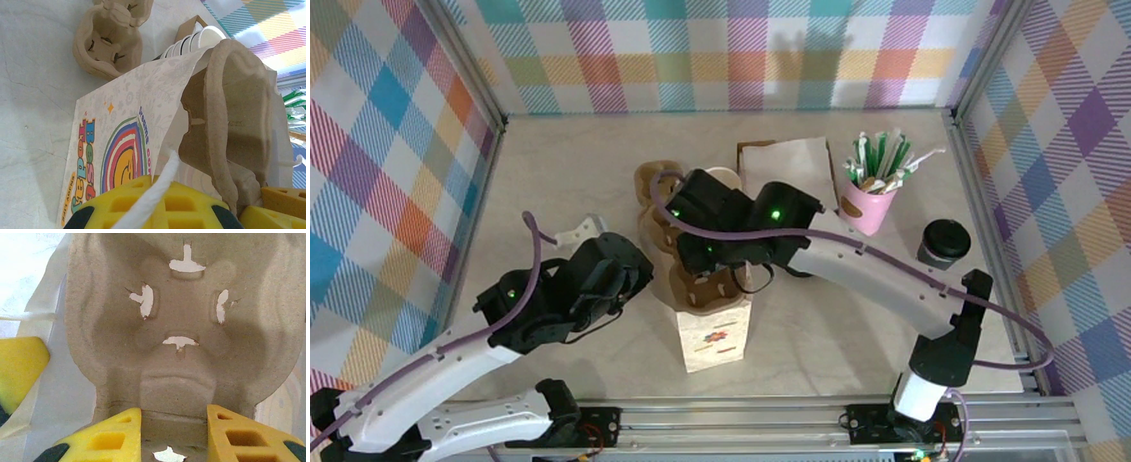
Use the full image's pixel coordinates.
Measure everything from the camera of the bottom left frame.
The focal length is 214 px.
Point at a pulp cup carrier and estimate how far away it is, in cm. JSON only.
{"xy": [184, 290], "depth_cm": 13.5}
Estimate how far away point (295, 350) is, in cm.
8.9
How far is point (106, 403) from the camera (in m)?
0.095
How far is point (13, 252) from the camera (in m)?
0.440
